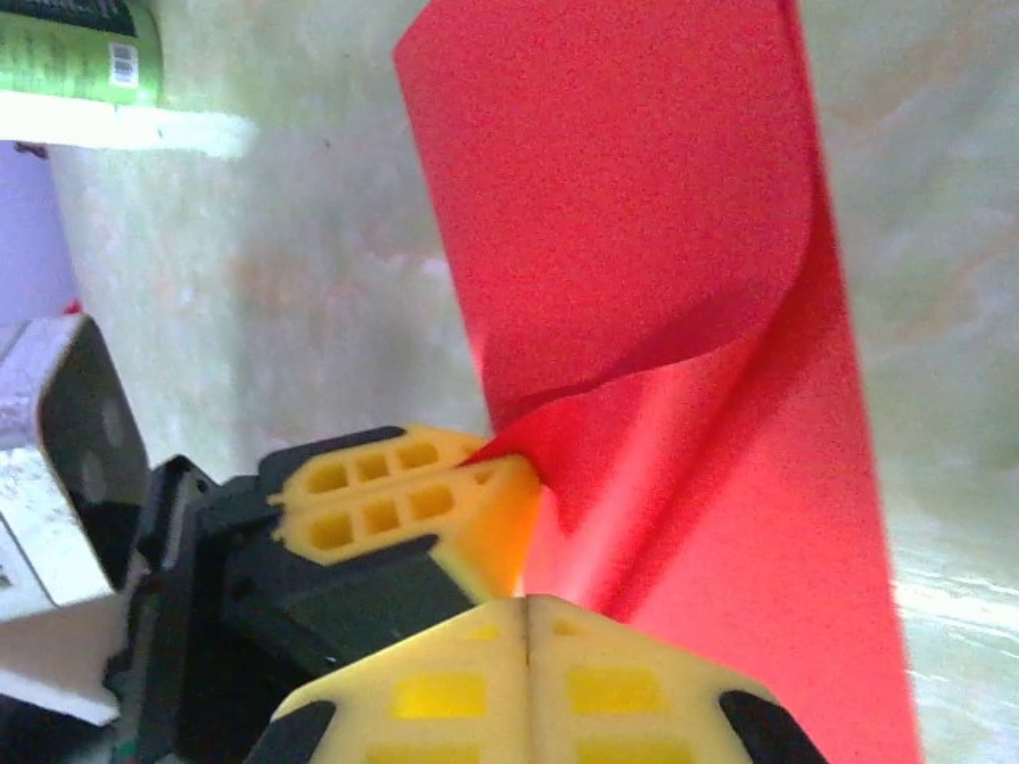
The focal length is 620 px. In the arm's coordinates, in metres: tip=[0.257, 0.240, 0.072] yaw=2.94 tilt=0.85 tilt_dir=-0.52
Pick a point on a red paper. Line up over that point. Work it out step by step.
Red paper: pixel (621, 158)
Going straight down, the gripper lands at: (728, 510)
Error right in the image ≈ -0.027 m
Error up in the image ≈ 0.075 m
Image right, in the arm's axes = (cos(yaw), sin(yaw)) = (cos(2.94), sin(2.94)) = (-0.980, 0.200)
Image up, in the arm's axes = (-sin(yaw), cos(yaw)) = (-0.200, -0.980)
Move = error right × image right + error up × image up = -0.027 × (-0.980, 0.200) + 0.075 × (-0.200, -0.980) = (0.011, -0.079) m
New position = tip + move = (0.257, 0.240) + (0.011, -0.079) = (0.268, 0.161) m
Distance to move = √(0.011² + (-0.079)²) = 0.080 m
Lined up to begin with (within 0.02 m)? 0.080 ≥ 0.02, so no
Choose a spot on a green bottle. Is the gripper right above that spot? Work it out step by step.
Green bottle: pixel (69, 48)
Going straight down, the gripper lands at: (728, 510)
Error right in the image ≈ -0.308 m
Error up in the image ≈ 0.158 m
Image right, in the arm's axes = (cos(yaw), sin(yaw)) = (cos(2.94), sin(2.94)) = (-0.980, 0.200)
Image up, in the arm's axes = (-sin(yaw), cos(yaw)) = (-0.200, -0.980)
Move = error right × image right + error up × image up = -0.308 × (-0.980, 0.200) + 0.158 × (-0.200, -0.980) = (0.270, -0.216) m
New position = tip + move = (0.257, 0.240) + (0.270, -0.216) = (0.527, 0.024) m
Distance to move = √(0.270² + (-0.216)²) = 0.346 m
Lined up (within 0.02 m)? 0.346 ≥ 0.02, so no
